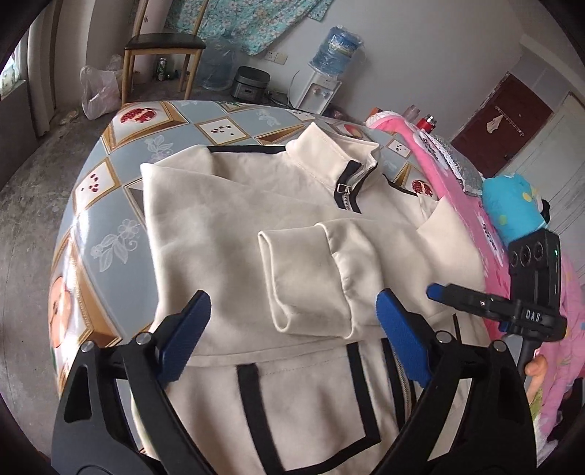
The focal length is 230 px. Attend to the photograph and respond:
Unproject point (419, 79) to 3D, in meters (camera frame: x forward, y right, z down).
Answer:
(1.582, 1.238, -1.526)

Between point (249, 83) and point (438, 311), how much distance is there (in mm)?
1499

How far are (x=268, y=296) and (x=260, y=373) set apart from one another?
68 mm

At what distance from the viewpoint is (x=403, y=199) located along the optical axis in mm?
408

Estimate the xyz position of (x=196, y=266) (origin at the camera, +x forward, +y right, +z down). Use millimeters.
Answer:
(170, -79, 27)

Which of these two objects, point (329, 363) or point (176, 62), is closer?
point (329, 363)

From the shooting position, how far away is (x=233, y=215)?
0.709 feet

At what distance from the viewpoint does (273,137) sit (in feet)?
1.15

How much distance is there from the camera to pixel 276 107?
16.45 inches

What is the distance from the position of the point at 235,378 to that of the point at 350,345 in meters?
0.11

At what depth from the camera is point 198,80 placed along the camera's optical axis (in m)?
1.20

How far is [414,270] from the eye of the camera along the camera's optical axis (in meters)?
0.28

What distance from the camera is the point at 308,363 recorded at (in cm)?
17.0

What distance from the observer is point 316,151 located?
0.976 ft

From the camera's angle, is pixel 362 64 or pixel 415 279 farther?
pixel 362 64

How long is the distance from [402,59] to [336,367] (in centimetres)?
228.6

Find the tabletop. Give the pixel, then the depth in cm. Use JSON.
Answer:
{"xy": [121, 205], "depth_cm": 18.0}

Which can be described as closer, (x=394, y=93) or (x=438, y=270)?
(x=438, y=270)
